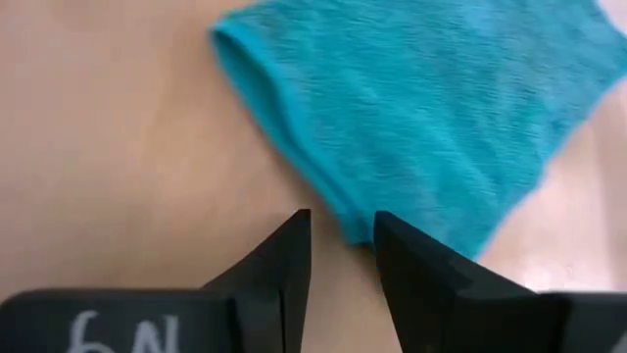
Prompt: Sideways adjustment for the teal towel at (418, 98)? Measure in m.
Response: 0.039 right

Prompt: What's the approach distance from the fingertips to the teal towel at (418, 98)? Measure in m.
Response: 0.058

